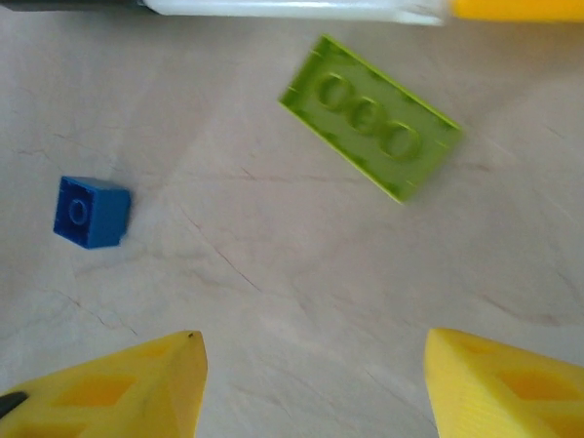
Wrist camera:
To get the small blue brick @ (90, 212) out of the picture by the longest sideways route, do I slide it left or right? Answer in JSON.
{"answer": "right"}

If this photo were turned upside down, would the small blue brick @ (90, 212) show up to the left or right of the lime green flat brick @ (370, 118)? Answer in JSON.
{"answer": "right"}

